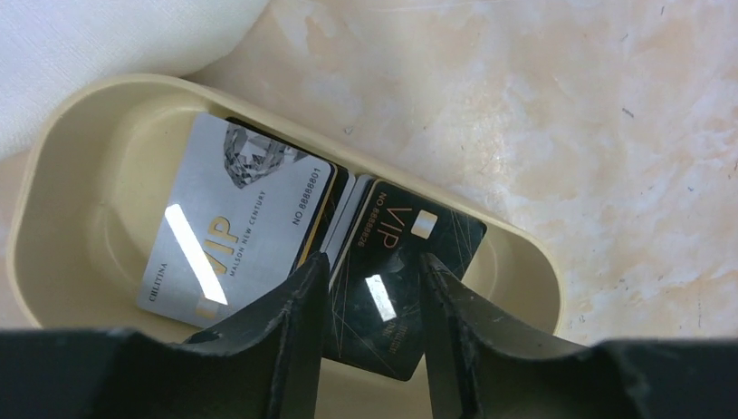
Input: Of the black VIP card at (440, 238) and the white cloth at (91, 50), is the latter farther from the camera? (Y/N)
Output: N
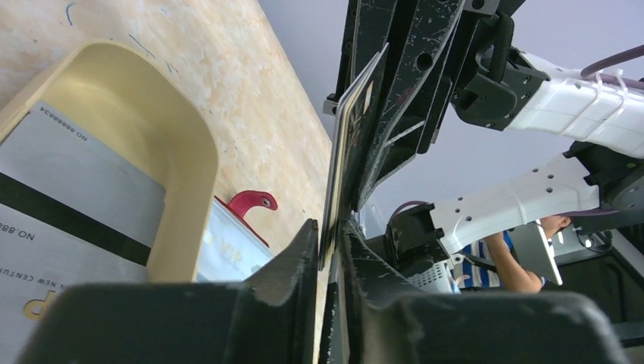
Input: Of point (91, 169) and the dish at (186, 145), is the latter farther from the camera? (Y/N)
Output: Y
